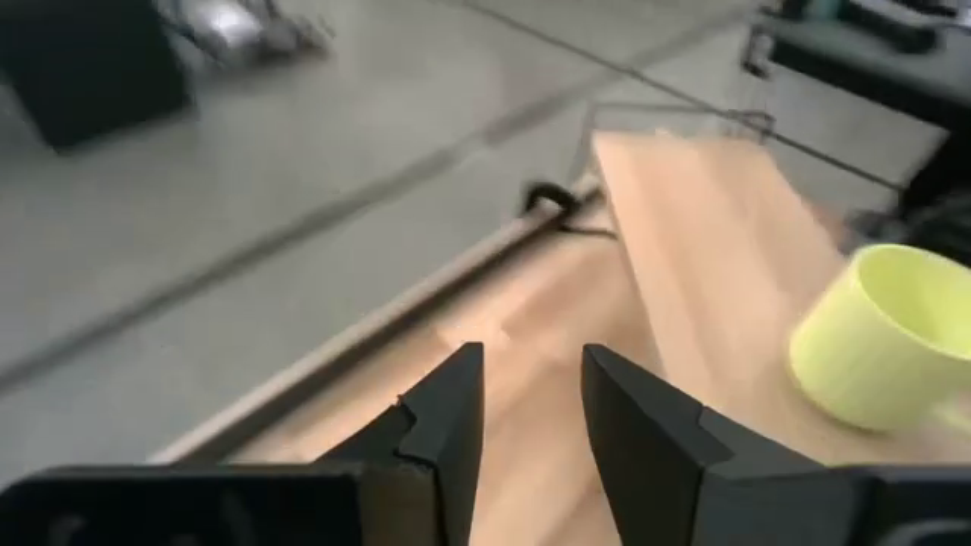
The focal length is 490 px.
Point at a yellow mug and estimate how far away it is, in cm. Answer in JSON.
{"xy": [882, 338], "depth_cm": 26.4}
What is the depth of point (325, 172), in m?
2.189
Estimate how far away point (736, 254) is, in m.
0.434
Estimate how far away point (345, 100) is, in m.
2.658
